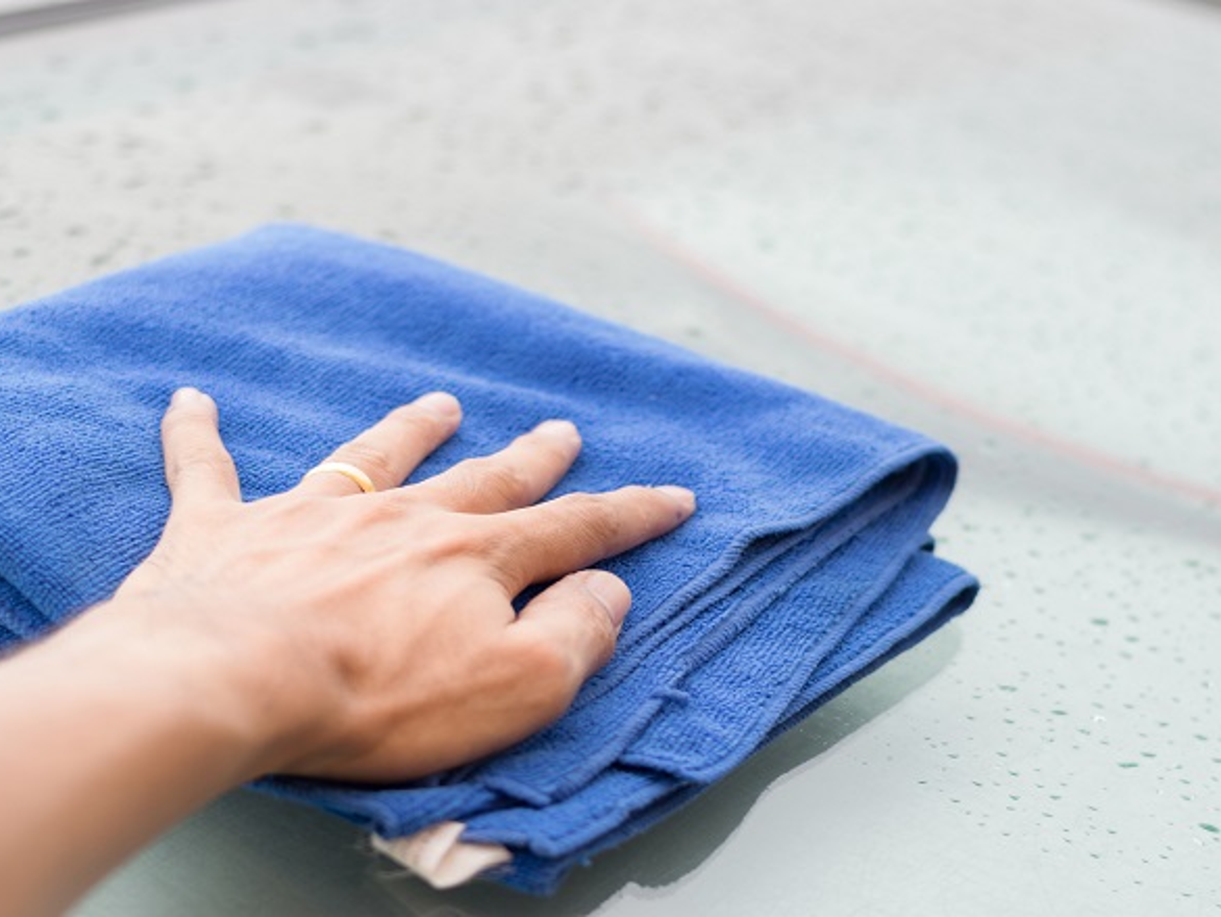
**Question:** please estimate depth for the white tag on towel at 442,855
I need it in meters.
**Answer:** 0.646

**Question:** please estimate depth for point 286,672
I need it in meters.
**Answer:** 0.631

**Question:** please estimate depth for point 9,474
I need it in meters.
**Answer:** 0.715

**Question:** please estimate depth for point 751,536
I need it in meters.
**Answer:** 0.770

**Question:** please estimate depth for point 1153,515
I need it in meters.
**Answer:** 0.946

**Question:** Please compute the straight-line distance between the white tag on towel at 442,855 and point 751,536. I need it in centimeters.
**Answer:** 16.5

